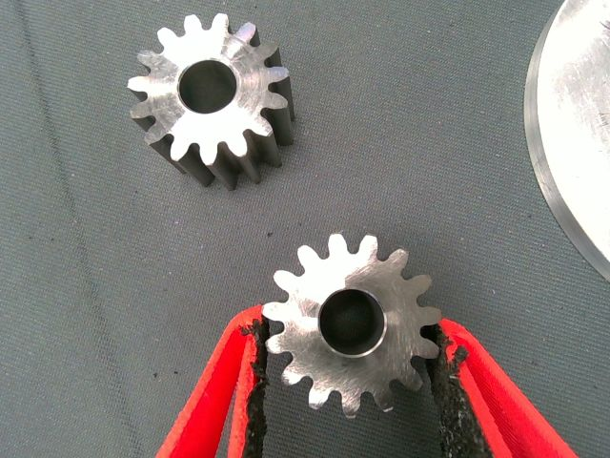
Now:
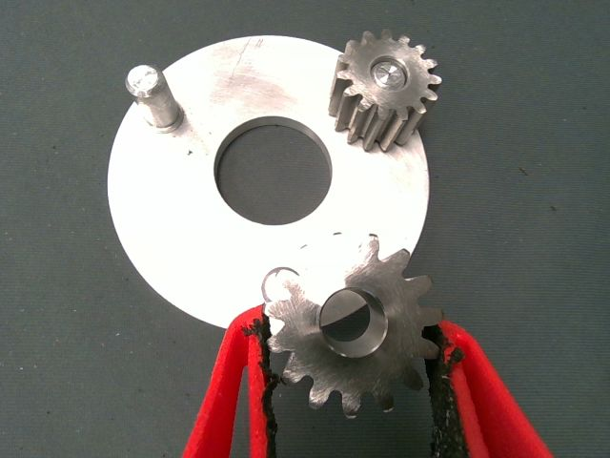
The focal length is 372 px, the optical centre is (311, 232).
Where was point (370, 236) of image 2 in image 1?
moved
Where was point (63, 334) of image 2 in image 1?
[438, 262]
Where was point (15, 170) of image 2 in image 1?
[397, 42]
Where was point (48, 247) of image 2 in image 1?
[428, 148]
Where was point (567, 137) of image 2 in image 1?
out of view
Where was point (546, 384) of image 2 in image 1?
out of view
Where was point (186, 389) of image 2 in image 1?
[582, 376]
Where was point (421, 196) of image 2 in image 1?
out of view
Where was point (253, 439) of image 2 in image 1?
on the gripper
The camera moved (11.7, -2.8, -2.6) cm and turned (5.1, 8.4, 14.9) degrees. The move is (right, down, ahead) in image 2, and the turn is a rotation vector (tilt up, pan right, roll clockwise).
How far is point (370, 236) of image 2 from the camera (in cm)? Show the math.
Same point in image 1: it moved, so can't triangulate
Depth ≈ 8.4 cm
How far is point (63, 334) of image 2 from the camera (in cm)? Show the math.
Same point in image 1: (438, 262)
Lens distortion: small
With the camera's turn undone = (438, 262) rotated by (-5.1, -8.4, -14.9) degrees = (388, 268)
Shift in x = 388 − 63 = 325 px
Pixels from centre = 388 − 311 = 77 px
Depth = (focal length × move right − pixels from centre × move ahead) / shift = (372 × 11.7 − 77 × (-2.6)) / 325 = (4352.4 − (-200.2)) / 325 = 4552.6 / 325 = 14.0 cm
